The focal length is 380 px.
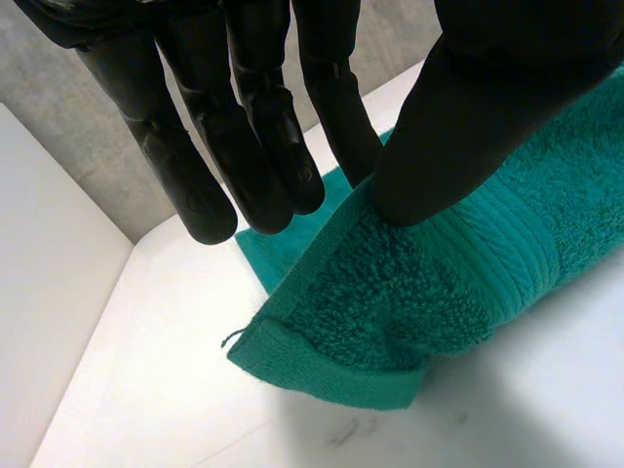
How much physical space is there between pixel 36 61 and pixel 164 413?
0.571 m

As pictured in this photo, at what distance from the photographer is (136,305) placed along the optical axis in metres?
0.453

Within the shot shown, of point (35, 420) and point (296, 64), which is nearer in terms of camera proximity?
point (35, 420)

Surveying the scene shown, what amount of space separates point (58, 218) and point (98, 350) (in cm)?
22.5

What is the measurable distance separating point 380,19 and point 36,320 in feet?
2.149

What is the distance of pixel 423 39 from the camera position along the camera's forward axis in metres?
0.667

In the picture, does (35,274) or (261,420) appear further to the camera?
(35,274)

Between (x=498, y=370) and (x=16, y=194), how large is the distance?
563 millimetres

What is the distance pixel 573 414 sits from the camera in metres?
0.141

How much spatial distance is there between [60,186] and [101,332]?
0.268 metres

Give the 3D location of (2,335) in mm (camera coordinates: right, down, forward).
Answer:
(-290, 92, 354)

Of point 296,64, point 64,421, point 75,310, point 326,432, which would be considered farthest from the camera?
point 296,64

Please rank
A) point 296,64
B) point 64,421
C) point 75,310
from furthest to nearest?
point 296,64 > point 75,310 > point 64,421

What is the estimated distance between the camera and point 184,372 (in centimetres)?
29.2

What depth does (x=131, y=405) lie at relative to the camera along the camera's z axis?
0.970 ft

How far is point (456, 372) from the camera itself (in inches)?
6.87

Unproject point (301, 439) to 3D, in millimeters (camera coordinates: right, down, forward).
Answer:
(-6, 101, 191)

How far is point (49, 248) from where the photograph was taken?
47.8 centimetres

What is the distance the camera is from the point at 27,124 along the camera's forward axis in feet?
1.928

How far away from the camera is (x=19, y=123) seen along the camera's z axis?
568 millimetres

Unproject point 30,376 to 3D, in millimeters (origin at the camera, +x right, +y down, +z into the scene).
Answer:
(-264, 131, 355)

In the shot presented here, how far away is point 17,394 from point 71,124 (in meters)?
0.433

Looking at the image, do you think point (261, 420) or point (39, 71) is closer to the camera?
point (261, 420)
